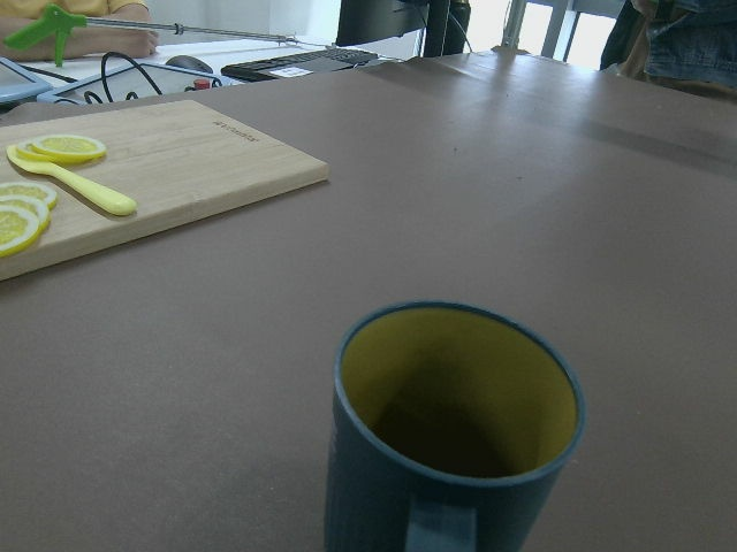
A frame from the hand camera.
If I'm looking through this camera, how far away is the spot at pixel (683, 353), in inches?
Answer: Around 14.1 in
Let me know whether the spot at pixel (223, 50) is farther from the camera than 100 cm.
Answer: Yes
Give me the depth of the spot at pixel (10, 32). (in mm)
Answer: Around 1103 mm
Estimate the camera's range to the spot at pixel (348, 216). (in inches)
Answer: Around 18.5 in
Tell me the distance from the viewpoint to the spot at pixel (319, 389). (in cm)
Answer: Around 29.3 cm
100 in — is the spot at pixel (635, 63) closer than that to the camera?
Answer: Yes
